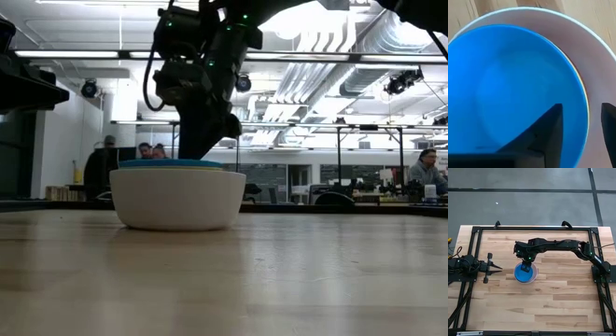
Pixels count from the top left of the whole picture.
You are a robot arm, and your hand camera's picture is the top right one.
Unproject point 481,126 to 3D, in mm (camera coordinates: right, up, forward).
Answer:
(-42, -36, 178)

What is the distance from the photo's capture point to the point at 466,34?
14.1 cm

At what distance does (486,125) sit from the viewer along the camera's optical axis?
7.02 inches

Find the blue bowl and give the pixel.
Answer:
(503, 95)

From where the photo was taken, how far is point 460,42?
146 millimetres

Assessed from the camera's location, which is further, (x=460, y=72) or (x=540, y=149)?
(x=460, y=72)

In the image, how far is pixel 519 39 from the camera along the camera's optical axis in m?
0.140

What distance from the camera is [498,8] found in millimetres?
209

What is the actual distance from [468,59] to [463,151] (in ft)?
0.241

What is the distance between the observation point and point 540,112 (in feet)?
0.533

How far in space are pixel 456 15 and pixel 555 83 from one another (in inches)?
5.75

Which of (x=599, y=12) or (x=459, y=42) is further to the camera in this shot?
(x=599, y=12)

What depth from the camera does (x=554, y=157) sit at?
74 millimetres

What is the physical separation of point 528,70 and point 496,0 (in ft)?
0.316

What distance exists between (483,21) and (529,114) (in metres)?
0.081

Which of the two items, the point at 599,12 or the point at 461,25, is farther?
the point at 461,25

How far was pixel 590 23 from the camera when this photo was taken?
0.177 metres

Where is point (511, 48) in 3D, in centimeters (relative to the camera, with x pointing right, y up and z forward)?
(-1.5, 2.7, 15.3)
